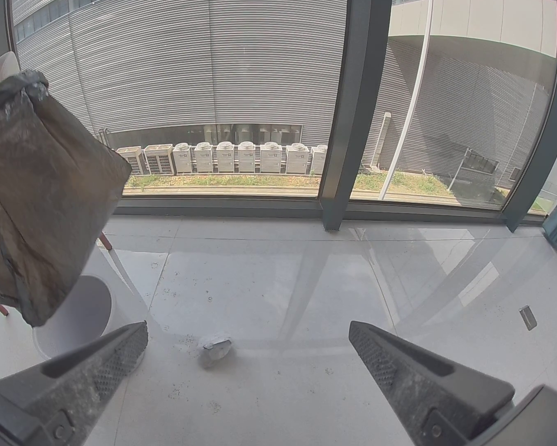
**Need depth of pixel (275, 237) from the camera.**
Around 88.3 cm.

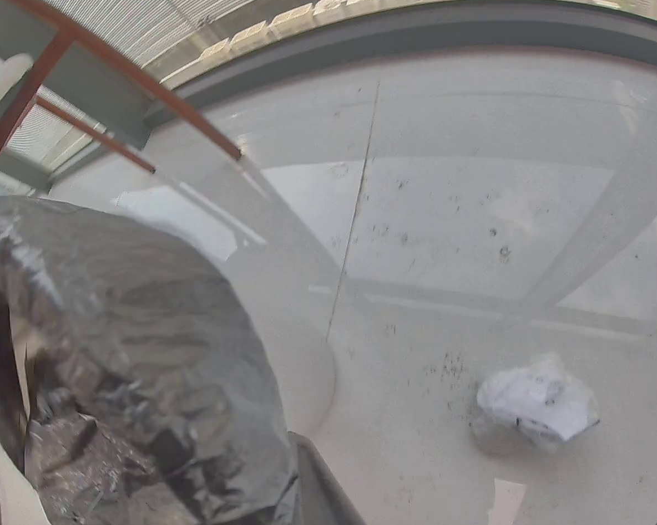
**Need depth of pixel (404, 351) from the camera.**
Around 32.1 cm.

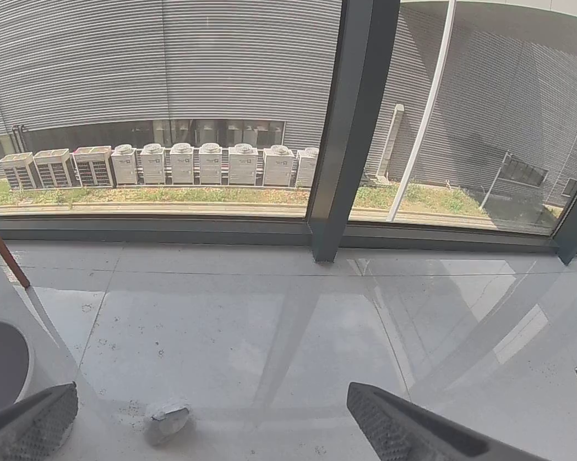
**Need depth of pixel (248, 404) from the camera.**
Around 54.8 cm.

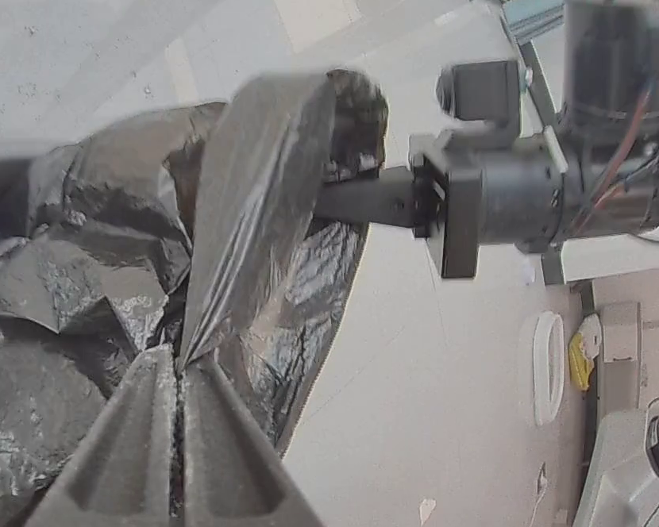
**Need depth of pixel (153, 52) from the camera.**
Around 45.2 cm.

